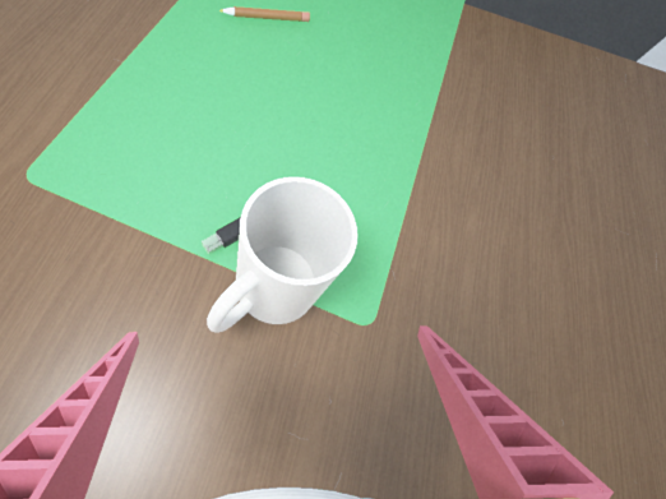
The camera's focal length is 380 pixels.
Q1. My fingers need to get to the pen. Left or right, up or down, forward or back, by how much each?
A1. 0.8 cm to the left, 12.4 cm up, 41.7 cm forward

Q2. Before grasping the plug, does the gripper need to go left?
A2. yes

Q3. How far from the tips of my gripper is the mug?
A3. approximately 18.6 cm

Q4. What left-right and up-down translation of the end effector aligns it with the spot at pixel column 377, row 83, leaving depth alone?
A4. 12.0 cm to the right, 5.1 cm up

